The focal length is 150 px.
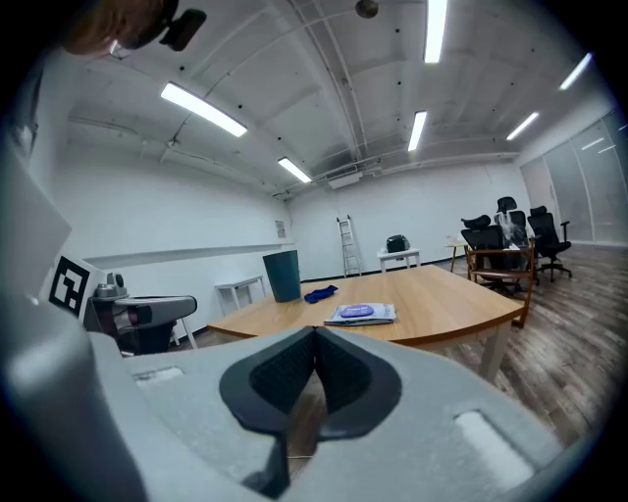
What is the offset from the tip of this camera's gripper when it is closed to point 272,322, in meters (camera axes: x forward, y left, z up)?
(0.462, 0.177, -0.240)

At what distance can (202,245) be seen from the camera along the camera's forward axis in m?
2.29

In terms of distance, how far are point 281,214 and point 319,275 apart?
2367 mm

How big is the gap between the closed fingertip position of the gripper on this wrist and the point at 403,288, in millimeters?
668

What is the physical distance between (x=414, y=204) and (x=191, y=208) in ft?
17.38

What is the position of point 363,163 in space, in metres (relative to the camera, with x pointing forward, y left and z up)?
(3.650, -1.310, 2.470)

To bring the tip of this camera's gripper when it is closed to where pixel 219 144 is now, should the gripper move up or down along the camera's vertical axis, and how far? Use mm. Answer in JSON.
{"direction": "up", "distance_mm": 2043}

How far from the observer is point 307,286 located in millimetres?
1118

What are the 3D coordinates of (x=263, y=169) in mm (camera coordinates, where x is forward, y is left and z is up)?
(3284, 1316, 2064)

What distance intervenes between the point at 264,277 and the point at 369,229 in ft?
10.63

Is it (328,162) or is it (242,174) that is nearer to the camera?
(242,174)

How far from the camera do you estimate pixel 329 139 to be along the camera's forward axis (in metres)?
2.91

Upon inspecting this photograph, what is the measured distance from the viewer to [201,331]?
1993 mm

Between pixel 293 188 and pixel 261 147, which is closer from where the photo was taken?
pixel 261 147

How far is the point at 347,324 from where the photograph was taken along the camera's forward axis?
0.43 metres

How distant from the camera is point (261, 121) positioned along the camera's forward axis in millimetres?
1974

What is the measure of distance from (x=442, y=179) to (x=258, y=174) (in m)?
5.08

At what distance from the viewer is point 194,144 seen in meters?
1.81

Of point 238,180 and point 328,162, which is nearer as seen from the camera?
point 238,180

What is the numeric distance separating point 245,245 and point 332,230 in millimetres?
2606

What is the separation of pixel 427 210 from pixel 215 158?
5.25 metres

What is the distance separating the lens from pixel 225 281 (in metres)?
2.64

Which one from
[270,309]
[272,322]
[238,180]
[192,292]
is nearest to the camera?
[272,322]

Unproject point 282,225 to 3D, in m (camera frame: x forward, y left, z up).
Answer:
(4.648, 1.104, 0.868)

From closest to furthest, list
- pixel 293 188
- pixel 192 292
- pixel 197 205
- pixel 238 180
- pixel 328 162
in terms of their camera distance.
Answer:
pixel 192 292 → pixel 197 205 → pixel 238 180 → pixel 328 162 → pixel 293 188

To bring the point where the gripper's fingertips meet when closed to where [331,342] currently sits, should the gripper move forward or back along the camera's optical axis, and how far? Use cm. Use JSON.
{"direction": "back", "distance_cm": 2.0}

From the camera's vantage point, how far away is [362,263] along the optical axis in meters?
4.32
